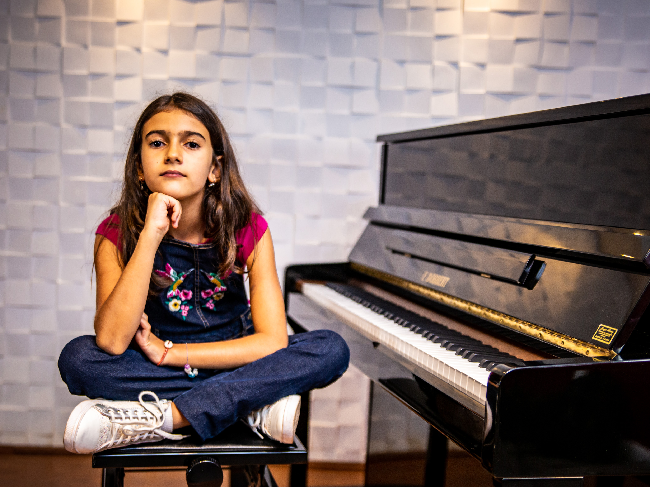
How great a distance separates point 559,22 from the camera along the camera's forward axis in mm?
2524

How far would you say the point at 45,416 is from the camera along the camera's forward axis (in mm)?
2545

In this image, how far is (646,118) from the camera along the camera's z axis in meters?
1.08

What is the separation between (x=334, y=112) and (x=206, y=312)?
4.39 feet

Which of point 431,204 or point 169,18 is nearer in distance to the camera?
point 431,204

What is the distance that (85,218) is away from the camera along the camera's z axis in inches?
98.2

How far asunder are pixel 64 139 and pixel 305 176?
107 centimetres

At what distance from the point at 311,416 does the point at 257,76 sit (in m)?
1.56

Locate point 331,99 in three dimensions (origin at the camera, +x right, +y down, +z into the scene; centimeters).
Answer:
(3, -64, 251)

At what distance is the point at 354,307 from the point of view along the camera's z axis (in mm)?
1643

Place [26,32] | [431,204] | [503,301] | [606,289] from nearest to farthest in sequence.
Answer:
[606,289]
[503,301]
[431,204]
[26,32]

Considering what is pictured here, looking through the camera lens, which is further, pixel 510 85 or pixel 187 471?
pixel 510 85

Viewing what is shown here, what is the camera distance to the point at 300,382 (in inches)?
47.9

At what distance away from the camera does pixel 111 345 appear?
1205mm

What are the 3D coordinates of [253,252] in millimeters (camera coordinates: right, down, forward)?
(-192, 23, 1508)

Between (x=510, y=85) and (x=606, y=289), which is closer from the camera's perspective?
(x=606, y=289)

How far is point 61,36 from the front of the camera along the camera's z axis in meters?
2.43

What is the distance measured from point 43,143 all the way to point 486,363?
218 centimetres

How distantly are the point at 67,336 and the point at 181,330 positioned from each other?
4.47 ft

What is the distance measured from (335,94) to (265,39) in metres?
0.38

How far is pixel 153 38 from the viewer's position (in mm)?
2443

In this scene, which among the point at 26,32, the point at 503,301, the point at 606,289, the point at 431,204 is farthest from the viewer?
the point at 26,32

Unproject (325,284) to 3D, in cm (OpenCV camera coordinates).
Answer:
(0, 15, 200)
